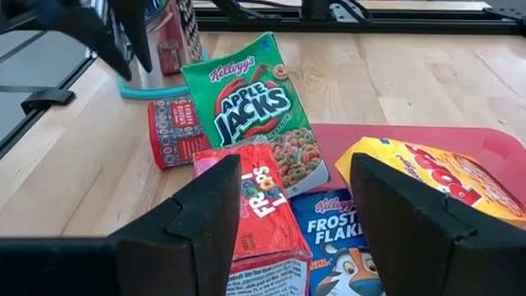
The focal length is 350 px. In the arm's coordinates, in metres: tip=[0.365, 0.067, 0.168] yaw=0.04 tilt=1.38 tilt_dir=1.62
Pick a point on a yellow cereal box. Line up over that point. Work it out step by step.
Yellow cereal box: pixel (445, 169)
Going straight down, the gripper lands at: (291, 281)
Gap right in the picture ≈ 0.117 m
Gap up in the picture ≈ 0.103 m
Picture right, in the arm's axes = (cos(yaw), sin(yaw)) = (cos(0.04), sin(0.04)) = (0.999, 0.040)
Picture up, in the arm's axes = (-sin(yaw), cos(yaw)) = (-0.040, 0.999)
Move = gap right × picture right + gap up × picture up = 0.117 × (0.999, 0.040) + 0.103 × (-0.040, 0.999) = (0.113, 0.108) m
New position = tip + move = (0.365, 0.067) + (0.113, 0.108) = (0.478, 0.175) m
Length of the move = √(0.113² + 0.108²) = 0.156 m
Lined up already (within 0.02 m)? 0.156 ≥ 0.02, so no
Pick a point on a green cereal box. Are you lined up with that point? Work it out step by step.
Green cereal box: pixel (246, 101)
Going straight down, the gripper lands at: (291, 281)
Gap right in the picture ≈ -0.024 m
Gap up in the picture ≈ 0.135 m
Picture right, in the arm's axes = (cos(yaw), sin(yaw)) = (cos(0.04), sin(0.04)) = (0.999, 0.040)
Picture up, in the arm's axes = (-sin(yaw), cos(yaw)) = (-0.040, 0.999)
Move = gap right × picture right + gap up × picture up = -0.024 × (0.999, 0.040) + 0.135 × (-0.040, 0.999) = (-0.029, 0.134) m
New position = tip + move = (0.365, 0.067) + (-0.029, 0.134) = (0.336, 0.201) m
Length of the move = √((-0.029)² + 0.134²) = 0.137 m
Lined up (within 0.02 m)? 0.137 ≥ 0.02, so no
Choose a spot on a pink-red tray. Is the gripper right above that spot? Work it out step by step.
Pink-red tray: pixel (495, 148)
Going straight down, the gripper lands at: (291, 281)
Gap right in the picture ≈ 0.180 m
Gap up in the picture ≈ 0.144 m
Picture right, in the arm's axes = (cos(yaw), sin(yaw)) = (cos(0.04), sin(0.04)) = (0.999, 0.040)
Picture up, in the arm's axes = (-sin(yaw), cos(yaw)) = (-0.040, 0.999)
Move = gap right × picture right + gap up × picture up = 0.180 × (0.999, 0.040) + 0.144 × (-0.040, 0.999) = (0.174, 0.151) m
New position = tip + move = (0.365, 0.067) + (0.174, 0.151) = (0.539, 0.218) m
Length of the move = √(0.174² + 0.151²) = 0.230 m
Lined up (within 0.02 m)? 0.230 ≥ 0.02, so no
